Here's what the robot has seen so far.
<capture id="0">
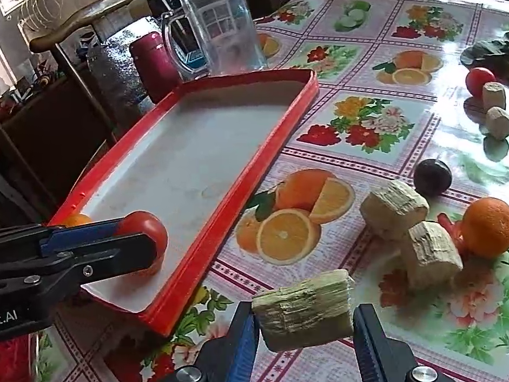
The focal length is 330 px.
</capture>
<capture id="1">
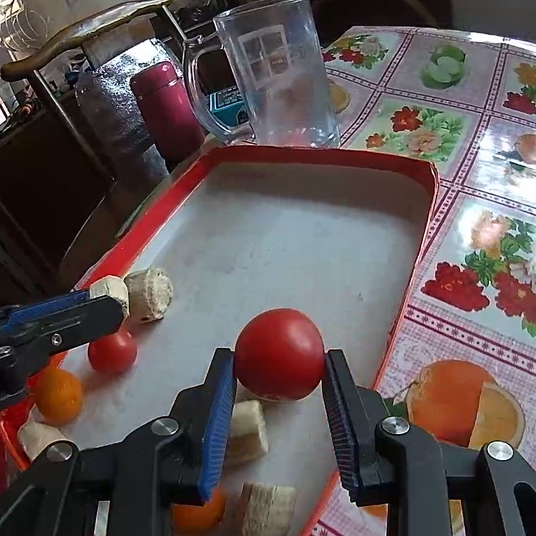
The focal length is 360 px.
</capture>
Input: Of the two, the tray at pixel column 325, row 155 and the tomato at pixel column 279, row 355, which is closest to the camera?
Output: The tomato, it seems.
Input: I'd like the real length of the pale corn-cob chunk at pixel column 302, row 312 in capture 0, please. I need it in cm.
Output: About 3.3 centimeters.
